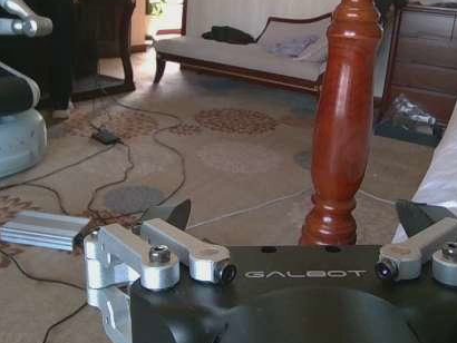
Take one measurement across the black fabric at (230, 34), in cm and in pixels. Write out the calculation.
Actual span: about 41.4 cm
Opposite edges: (209, 31), (253, 39)
Span in the image = sqrt((253 - 209)^2 + (39 - 31)^2) = 45 px
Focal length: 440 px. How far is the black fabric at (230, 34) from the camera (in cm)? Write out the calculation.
Depth = focal length * actual span / span in the image = 440 * 41.4 / 45 = 404.8 cm
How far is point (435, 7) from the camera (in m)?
2.968
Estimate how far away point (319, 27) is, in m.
3.614
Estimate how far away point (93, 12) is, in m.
3.134
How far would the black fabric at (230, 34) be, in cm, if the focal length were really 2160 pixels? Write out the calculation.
Depth = focal length * actual span / span in the image = 2160 * 41.4 / 45 = 1987.2 cm
